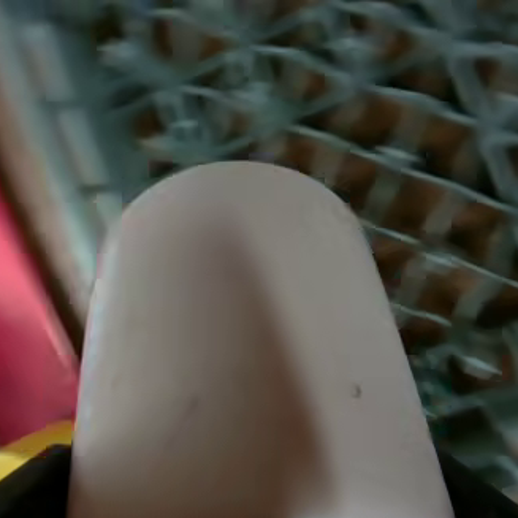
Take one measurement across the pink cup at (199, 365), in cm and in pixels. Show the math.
Actual size ≈ 5.8 cm
Edge pixels: (83, 365), (407, 365)
Size in the image = 407 − 83 = 324 px
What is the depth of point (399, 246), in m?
0.316
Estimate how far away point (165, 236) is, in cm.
9.4
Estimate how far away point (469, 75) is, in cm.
28.3
